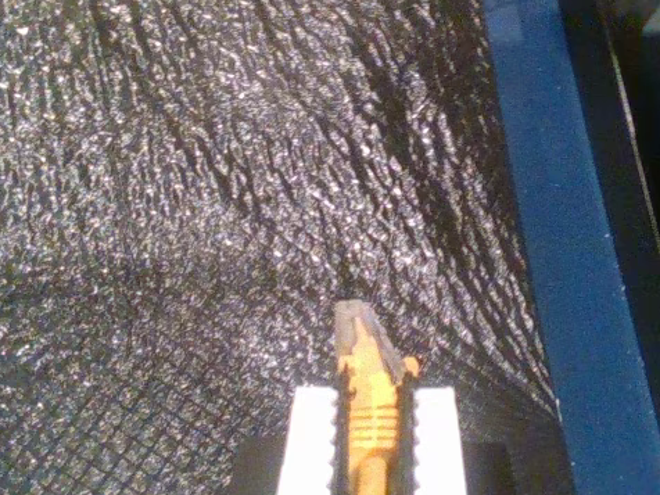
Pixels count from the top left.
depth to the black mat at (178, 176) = 41 centimeters
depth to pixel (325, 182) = 42 centimeters
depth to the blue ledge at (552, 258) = 49 centimeters
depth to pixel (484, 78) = 46 centimeters
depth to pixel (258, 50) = 43 centimeters
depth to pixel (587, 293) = 49 centimeters
